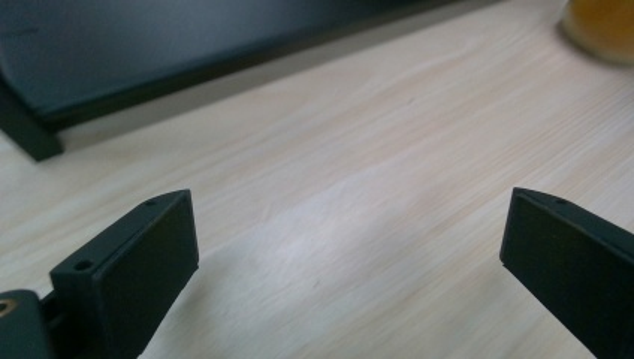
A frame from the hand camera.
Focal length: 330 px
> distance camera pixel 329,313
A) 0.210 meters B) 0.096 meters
B
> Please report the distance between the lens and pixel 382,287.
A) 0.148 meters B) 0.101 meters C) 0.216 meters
B
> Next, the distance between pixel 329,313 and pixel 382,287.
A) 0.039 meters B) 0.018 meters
B
